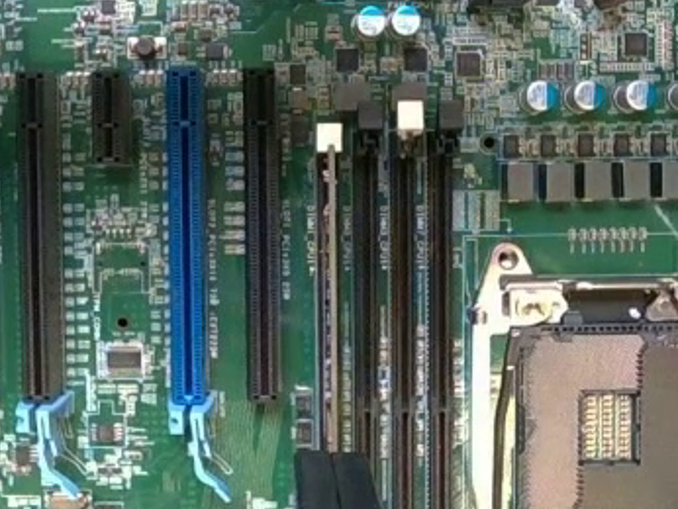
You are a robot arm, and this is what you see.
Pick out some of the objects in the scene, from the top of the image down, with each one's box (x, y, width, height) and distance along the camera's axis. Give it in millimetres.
1. cylindrical capacitor: [353, 6, 35, 35], 206 mm
2. black expansion slot: [243, 69, 39, 332], 206 mm
3. blue expansion slot: [165, 69, 64, 432], 208 mm
4. black expansion slot: [16, 72, 49, 329], 205 mm
5. cylindrical capacitor: [564, 80, 41, 34], 205 mm
6. cylindrical capacitor: [517, 80, 41, 36], 205 mm
7. cylindrical capacitor: [613, 80, 43, 34], 204 mm

